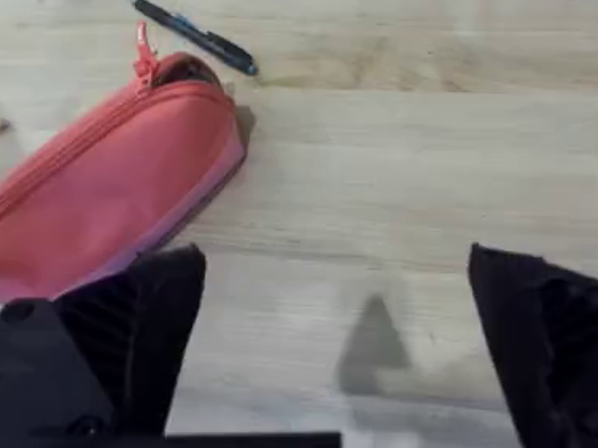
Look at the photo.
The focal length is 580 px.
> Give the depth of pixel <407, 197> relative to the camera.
420 mm from the camera.
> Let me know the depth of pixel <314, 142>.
Depth: 448 mm.
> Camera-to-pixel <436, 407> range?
Close to 385 mm.
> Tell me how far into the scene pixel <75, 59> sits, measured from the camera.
Pixel <75, 59> sits about 520 mm away.
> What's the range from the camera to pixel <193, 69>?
Roughly 407 mm from the viewpoint.
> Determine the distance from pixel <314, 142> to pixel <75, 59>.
About 234 mm apart.
